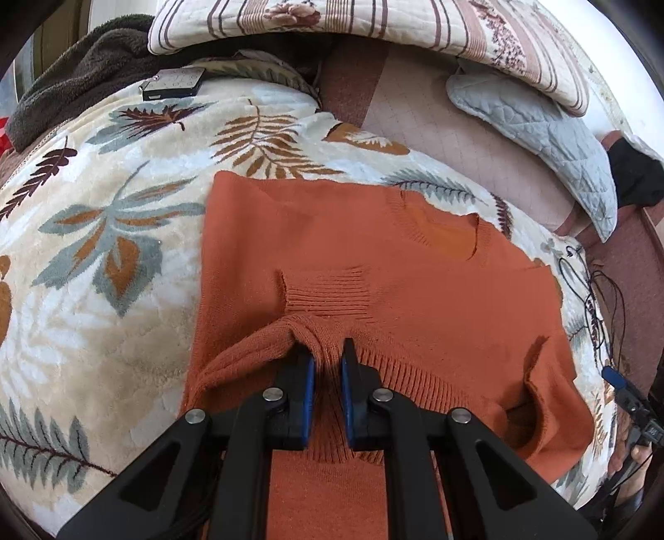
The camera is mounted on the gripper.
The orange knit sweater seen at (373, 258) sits 7.8 in from the camera.
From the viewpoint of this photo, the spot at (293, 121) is 11.8 in away.
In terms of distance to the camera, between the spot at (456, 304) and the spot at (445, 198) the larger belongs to the spot at (445, 198).
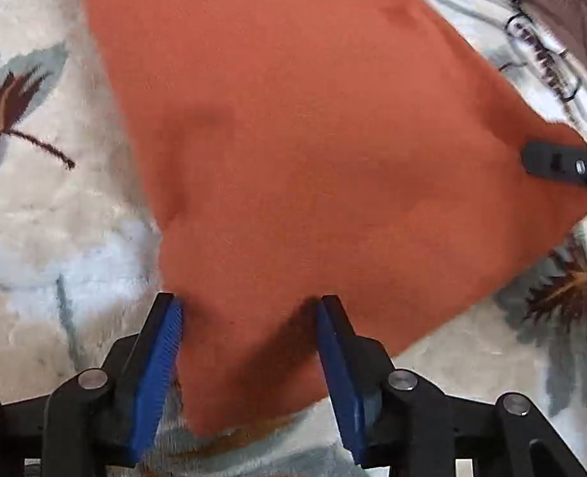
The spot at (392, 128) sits 6.7 in from the camera.
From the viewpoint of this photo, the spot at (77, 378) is 2.8 in away.
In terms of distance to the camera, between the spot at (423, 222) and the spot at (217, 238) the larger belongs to the spot at (423, 222).
